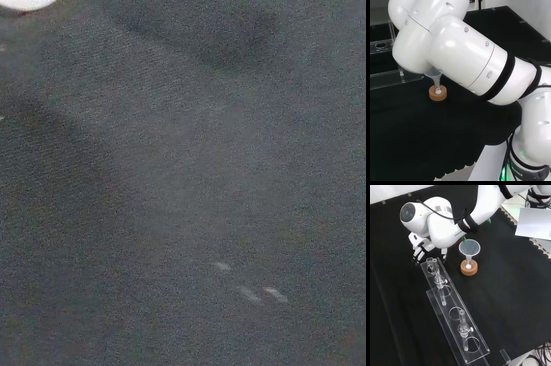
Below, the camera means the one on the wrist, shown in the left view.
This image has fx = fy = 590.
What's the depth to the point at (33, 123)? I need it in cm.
14.1 cm
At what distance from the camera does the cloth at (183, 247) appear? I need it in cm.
13.9 cm
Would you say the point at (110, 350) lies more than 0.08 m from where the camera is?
yes
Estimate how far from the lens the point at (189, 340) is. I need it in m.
0.132 m
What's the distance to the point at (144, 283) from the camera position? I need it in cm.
13.4 cm
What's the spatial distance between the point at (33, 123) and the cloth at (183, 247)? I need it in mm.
47 mm
